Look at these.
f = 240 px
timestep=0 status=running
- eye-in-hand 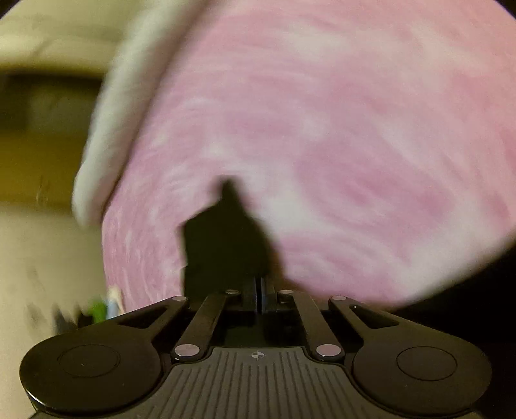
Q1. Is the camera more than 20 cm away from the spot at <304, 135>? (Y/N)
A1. N.

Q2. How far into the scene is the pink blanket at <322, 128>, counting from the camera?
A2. It's 9.7 cm away.

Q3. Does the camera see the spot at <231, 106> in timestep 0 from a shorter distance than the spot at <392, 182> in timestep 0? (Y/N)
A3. N.

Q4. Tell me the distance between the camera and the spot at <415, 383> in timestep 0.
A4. Around 3.7 cm.

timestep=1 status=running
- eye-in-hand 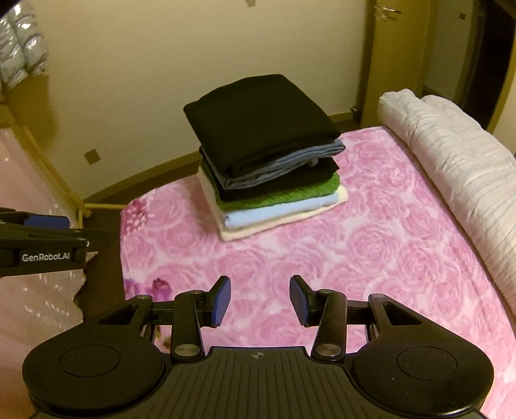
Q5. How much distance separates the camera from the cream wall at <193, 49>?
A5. Around 106.6 cm.

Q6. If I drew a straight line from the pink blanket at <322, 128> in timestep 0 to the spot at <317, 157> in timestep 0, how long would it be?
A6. Looks like 1.3 cm.

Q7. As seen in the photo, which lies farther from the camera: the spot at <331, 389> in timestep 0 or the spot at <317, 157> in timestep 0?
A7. Farther: the spot at <317, 157> in timestep 0

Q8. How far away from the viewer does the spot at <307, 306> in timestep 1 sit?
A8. Roughly 9.4 cm from the viewpoint.

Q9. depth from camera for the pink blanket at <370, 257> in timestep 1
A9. That's 50.4 cm.

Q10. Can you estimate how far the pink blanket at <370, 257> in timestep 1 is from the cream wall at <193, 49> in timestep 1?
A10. Estimated: 136.3 cm.

